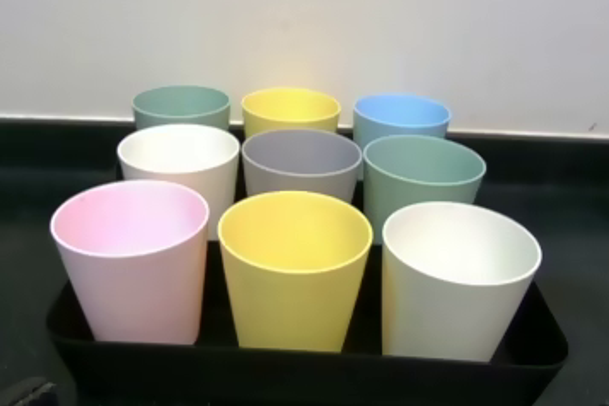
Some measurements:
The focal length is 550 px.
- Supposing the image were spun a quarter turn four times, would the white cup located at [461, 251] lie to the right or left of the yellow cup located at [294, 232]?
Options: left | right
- right
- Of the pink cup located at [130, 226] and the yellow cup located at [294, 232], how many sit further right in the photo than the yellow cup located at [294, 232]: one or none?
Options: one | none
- none
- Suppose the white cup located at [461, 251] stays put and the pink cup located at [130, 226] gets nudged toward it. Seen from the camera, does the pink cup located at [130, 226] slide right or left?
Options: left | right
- right
